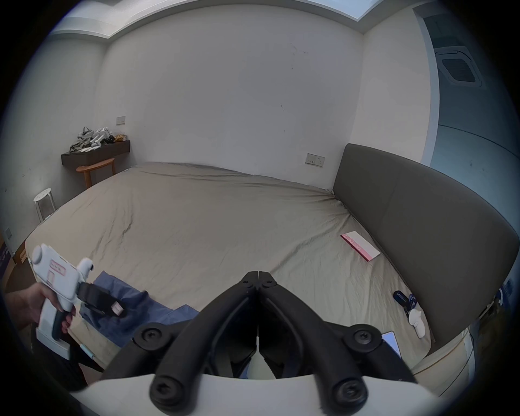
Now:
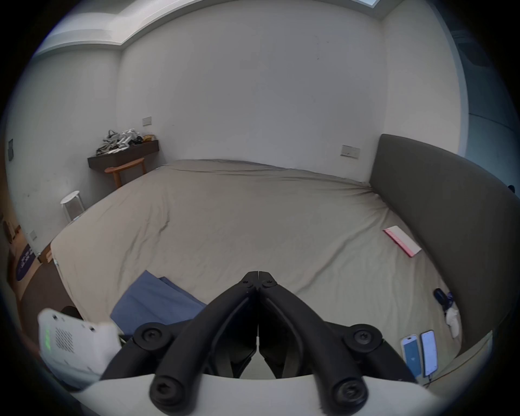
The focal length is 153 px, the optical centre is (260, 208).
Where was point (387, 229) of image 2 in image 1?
[345, 234]
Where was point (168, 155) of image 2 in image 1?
[138, 157]
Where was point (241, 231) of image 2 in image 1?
[197, 235]
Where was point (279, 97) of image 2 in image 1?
[249, 104]
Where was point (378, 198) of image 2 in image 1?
[340, 205]
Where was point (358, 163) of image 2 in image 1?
[322, 171]
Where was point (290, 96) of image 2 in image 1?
[259, 104]
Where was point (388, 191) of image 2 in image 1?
[350, 198]
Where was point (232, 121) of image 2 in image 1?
[201, 126]
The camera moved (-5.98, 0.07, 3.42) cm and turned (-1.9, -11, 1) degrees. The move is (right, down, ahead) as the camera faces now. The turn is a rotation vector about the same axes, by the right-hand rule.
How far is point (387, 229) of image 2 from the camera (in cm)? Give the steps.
Same point in image 1: (345, 234)
Lens distortion: too large to triangulate
Depth by eye: about 61.5 cm
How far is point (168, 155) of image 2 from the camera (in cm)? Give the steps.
Same point in image 1: (138, 157)
Lens distortion: too large to triangulate
Depth by eye: about 150.8 cm
